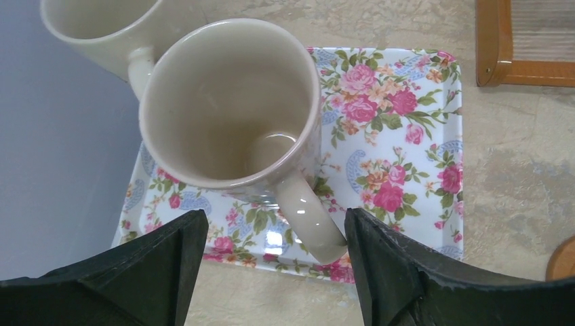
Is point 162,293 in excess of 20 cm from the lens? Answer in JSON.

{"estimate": false}

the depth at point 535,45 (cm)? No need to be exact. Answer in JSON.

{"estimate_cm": 26}

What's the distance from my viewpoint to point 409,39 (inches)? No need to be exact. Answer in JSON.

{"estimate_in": 12}

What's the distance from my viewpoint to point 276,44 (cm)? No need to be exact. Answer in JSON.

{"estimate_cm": 16}

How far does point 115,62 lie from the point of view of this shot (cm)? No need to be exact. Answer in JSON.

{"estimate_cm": 18}

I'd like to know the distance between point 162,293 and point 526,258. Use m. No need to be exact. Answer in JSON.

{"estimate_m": 0.26}

